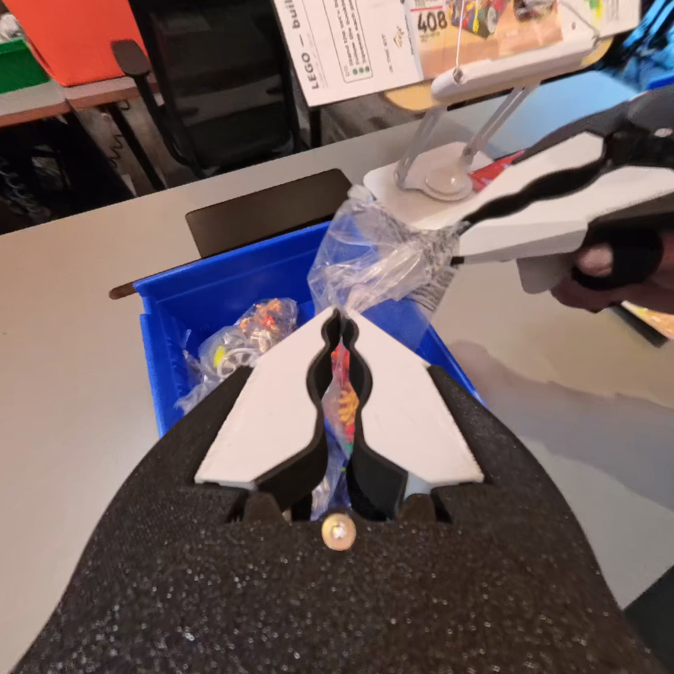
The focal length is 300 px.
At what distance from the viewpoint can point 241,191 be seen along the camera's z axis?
47.5 cm

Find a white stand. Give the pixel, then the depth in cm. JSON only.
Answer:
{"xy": [432, 176], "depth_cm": 47.7}

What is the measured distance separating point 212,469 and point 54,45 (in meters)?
1.696

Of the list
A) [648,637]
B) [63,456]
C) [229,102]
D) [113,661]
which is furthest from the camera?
[229,102]

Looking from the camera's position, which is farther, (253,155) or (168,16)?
(253,155)

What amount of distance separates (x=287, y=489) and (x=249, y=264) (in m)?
0.260

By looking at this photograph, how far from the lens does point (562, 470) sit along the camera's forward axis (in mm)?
283

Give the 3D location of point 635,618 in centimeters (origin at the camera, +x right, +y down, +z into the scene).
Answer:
(23.5, 22.2, 22.6)

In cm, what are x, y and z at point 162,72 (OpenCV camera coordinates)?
(-53.4, -81.5, 95.4)

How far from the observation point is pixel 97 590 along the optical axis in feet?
0.159

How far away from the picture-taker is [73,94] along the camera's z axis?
114.1cm

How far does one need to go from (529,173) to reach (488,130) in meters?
0.383

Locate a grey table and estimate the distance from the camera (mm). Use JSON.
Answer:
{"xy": [61, 330], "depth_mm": 359}

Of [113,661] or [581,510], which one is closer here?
[113,661]

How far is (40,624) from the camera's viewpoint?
0.778 feet

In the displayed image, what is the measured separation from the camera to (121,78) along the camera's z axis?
119.7 cm

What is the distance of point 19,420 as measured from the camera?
0.310 meters

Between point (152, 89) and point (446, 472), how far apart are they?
1613 millimetres

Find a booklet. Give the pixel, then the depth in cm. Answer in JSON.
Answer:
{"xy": [413, 25], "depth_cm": 27.4}

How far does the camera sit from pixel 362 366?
9.9 centimetres

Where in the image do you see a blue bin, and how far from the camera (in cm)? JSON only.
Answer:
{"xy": [219, 288], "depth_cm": 30.1}
